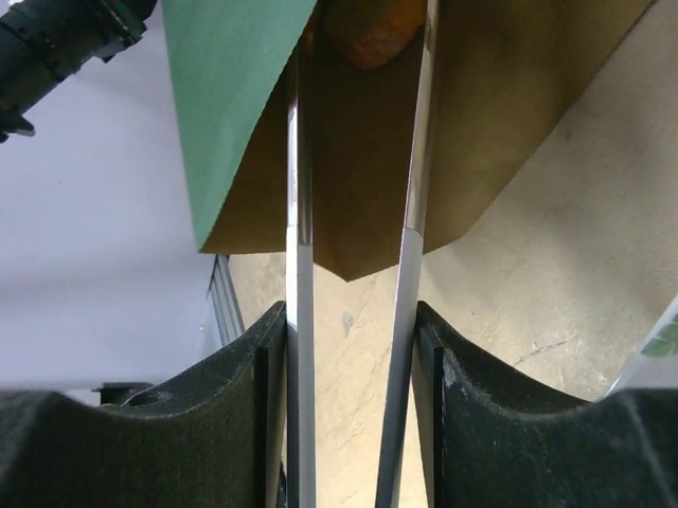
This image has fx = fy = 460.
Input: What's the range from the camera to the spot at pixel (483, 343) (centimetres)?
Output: Somewhere near 20.7cm.
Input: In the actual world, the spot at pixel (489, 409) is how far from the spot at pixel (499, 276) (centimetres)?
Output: I'd say 15.1cm.
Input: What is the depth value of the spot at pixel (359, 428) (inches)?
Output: 11.8in or so.
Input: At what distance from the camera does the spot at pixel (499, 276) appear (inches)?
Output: Around 8.0in.
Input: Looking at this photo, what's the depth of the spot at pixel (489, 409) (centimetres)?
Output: That's 6.1cm.
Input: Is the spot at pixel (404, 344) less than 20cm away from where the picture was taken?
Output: yep
